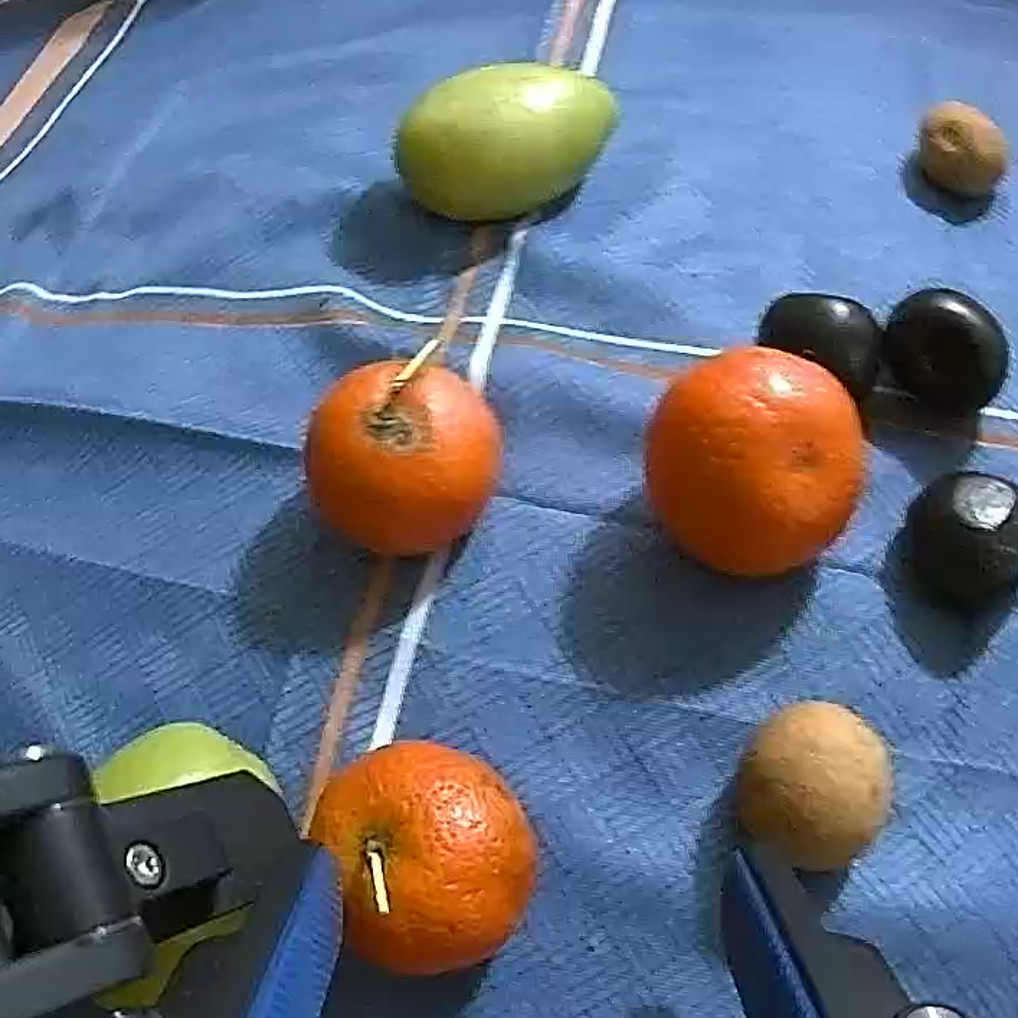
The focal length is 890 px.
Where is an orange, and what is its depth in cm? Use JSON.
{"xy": [755, 439], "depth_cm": 13.5}
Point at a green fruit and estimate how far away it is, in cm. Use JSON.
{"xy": [498, 141], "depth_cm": 17.4}
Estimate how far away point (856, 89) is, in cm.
20.0
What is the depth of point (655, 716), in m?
0.15
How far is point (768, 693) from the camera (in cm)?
15.2
